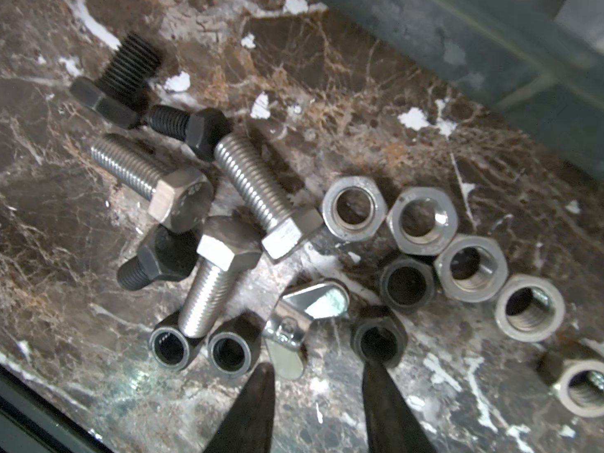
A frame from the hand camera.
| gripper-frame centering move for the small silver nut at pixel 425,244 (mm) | right by 40, up by 33 |
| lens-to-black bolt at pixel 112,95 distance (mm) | 109 |
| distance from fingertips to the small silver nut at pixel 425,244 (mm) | 57 |
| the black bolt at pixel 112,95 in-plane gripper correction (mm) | left by 80, up by 78 |
